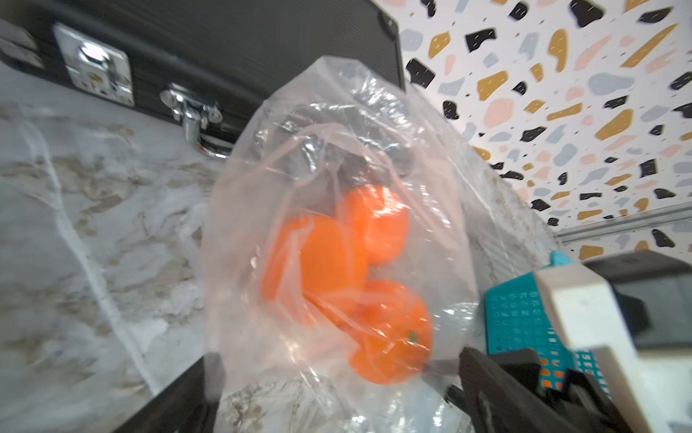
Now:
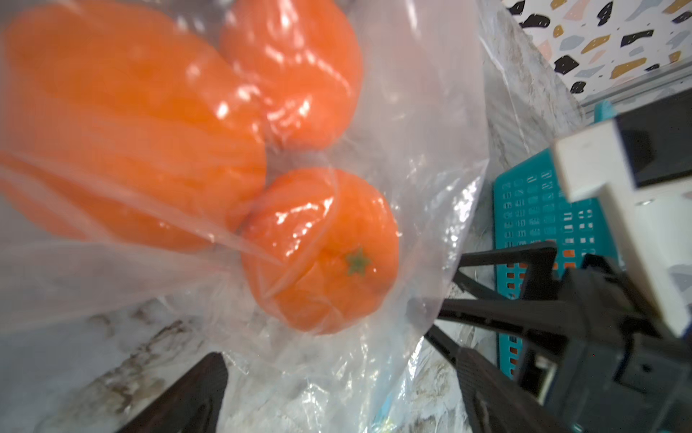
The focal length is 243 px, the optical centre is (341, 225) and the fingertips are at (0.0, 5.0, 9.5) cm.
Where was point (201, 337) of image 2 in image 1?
[285, 380]
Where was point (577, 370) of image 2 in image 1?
out of view
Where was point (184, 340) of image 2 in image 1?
[275, 381]
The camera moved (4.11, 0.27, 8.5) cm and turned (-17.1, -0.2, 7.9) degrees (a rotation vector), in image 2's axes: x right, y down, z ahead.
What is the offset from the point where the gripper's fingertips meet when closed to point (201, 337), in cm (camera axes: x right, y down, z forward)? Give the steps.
Same point in image 1: (285, 380)
Lens distortion: small
With the camera's turn undone = (285, 380) rotated by (17.1, 0.2, -7.9) degrees = (307, 297)
Shift in x = 307 - 201 = 106 px
Pixels from centre = 307 - 341 = -34 px
Depth = (focal length · move right - pixels from centre · move ahead) / shift = (243 · 4.11 - (-34) · 8.5) / 106 = (998.73 - (-289)) / 106 = 1287.73 / 106 = 12.1 cm
Right of the camera ≈ -7.0 cm
Down from the camera ≈ 5.3 cm
Offset = (right, down, depth) - fingertips = (-7.0, 5.3, 12.1) - (0.0, 5.0, 9.5) = (-7.0, 0.3, 2.6) cm
Between the fingers? no
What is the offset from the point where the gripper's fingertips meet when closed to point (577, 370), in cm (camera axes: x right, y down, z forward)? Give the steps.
Same point in image 1: out of view, so can't triangulate
Depth ≈ 9.6 cm
Right of the camera ≈ 9.3 cm
Down from the camera ≈ 5.3 cm
Offset = (right, down, depth) - fingertips = (9.3, 5.3, 9.6) - (0.0, 5.0, 9.5) = (9.3, 0.3, 0.1) cm
Between the fingers? no
